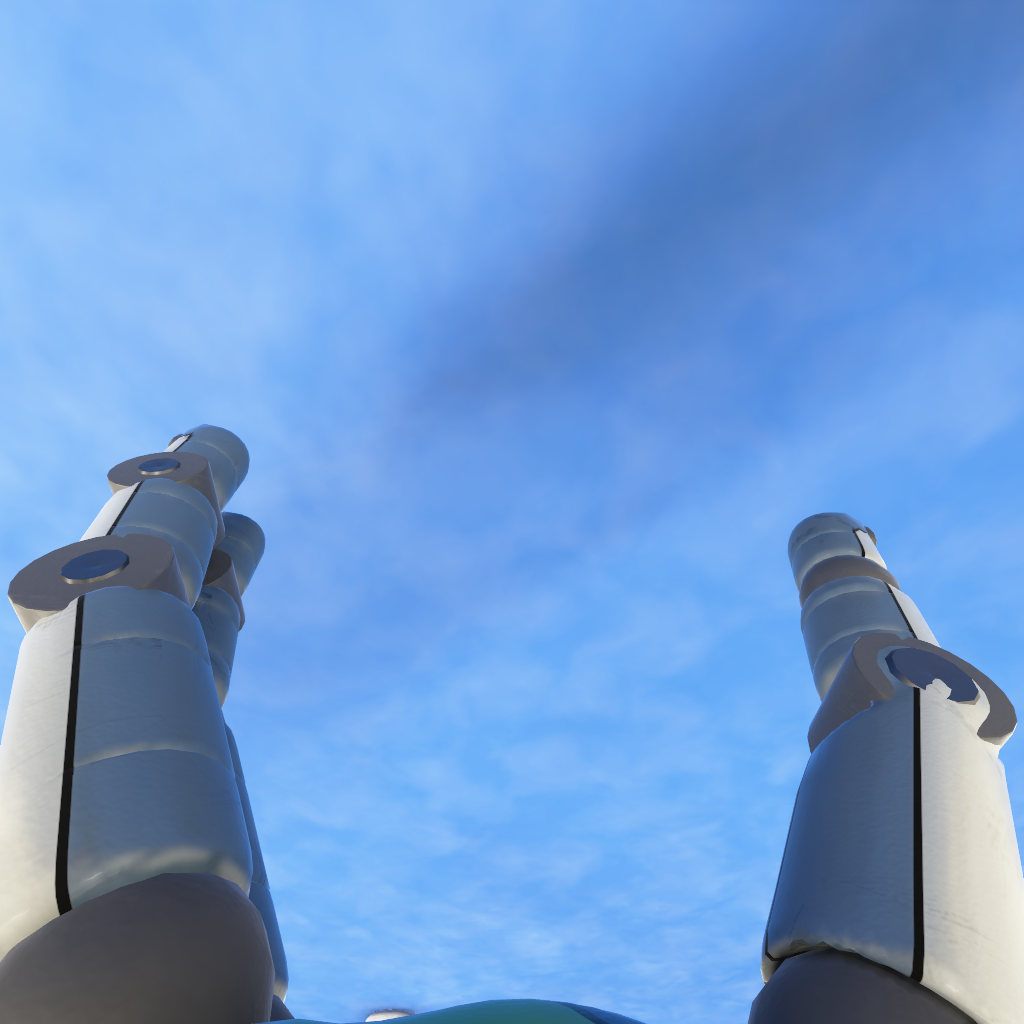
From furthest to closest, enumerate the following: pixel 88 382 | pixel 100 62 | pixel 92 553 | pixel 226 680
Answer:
pixel 88 382 > pixel 100 62 > pixel 226 680 > pixel 92 553

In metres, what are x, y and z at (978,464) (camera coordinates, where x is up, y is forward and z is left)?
(0.020, 0.216, -0.198)

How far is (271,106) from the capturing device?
0.161 m

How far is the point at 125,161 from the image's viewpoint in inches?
6.67

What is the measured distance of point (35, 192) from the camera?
174 millimetres

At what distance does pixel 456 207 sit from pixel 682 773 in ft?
1.089

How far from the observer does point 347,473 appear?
224 millimetres

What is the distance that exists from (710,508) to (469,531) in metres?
0.110

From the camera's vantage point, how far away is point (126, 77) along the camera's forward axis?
6.25 inches

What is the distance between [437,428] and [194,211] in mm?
111

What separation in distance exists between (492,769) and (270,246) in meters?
0.303

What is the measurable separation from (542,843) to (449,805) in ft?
0.254

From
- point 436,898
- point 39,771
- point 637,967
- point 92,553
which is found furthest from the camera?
point 637,967

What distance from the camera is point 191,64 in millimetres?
157

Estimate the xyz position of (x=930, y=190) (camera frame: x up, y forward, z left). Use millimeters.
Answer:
(107, 169, -139)

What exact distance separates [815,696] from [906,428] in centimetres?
15.8

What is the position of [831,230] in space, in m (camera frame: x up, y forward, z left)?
(0.097, 0.175, -0.110)

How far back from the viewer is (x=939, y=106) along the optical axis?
158 millimetres

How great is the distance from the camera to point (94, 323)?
195mm

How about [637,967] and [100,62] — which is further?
[637,967]

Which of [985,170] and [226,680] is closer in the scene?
[226,680]

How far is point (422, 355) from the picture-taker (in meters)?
0.198
